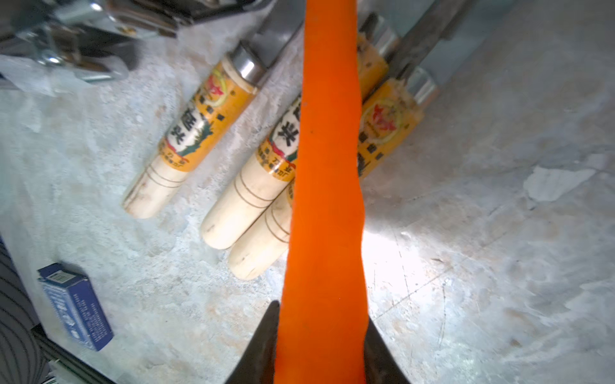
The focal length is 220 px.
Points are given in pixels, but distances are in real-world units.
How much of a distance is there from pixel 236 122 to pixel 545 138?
0.468 feet

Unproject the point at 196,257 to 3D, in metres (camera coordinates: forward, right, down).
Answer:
(0.176, -0.096, 0.052)

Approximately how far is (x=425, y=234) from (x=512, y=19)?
3.38 inches

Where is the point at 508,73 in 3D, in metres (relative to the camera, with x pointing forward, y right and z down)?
(0.081, 0.074, -0.041)

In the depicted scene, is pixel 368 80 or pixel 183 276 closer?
pixel 368 80

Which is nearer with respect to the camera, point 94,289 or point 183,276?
point 183,276

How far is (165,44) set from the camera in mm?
126

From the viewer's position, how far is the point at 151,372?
0.279 m

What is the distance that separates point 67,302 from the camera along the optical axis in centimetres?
24.8

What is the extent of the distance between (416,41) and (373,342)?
101mm

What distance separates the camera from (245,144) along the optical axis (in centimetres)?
12.9

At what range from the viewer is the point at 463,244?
105 millimetres

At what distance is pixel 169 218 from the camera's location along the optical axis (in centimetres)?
17.3

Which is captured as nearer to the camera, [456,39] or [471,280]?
[456,39]

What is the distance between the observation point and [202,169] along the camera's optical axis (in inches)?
5.74

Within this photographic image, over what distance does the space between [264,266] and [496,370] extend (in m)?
0.139

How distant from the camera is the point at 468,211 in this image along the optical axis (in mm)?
100
